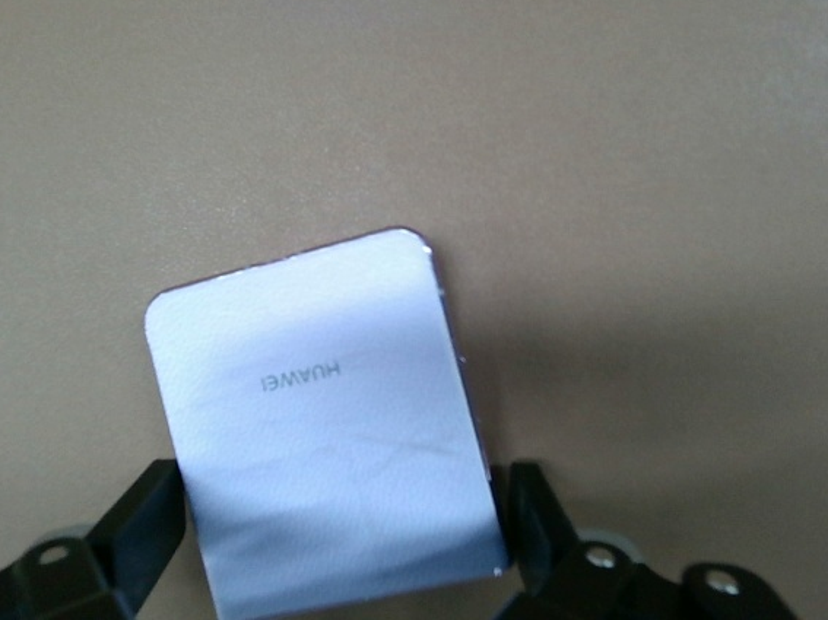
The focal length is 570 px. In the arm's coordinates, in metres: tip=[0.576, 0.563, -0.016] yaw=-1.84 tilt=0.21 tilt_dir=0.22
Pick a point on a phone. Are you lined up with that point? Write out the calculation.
Phone: pixel (320, 416)
Going straight down, the gripper lands at: (352, 477)
Offset right in the image ≈ -0.003 m
Offset up in the image ≈ 0.023 m
Image right, in the arm's axes = (cos(yaw), sin(yaw)) = (cos(-1.84), sin(-1.84)) = (-0.266, -0.964)
Image up, in the arm's axes = (-sin(yaw), cos(yaw)) = (0.964, -0.266)
Move = offset right · image right + offset up · image up = -0.003 · (-0.266, -0.964) + 0.023 · (0.964, -0.266) = (0.023, -0.003) m
New position = tip + move = (0.576, 0.563) + (0.023, -0.003) = (0.599, 0.560) m
Distance to move = √(0.023² + (-0.003)²) = 0.023 m
Lined up (within 0.02 m)? 0.023 ≥ 0.02, so no
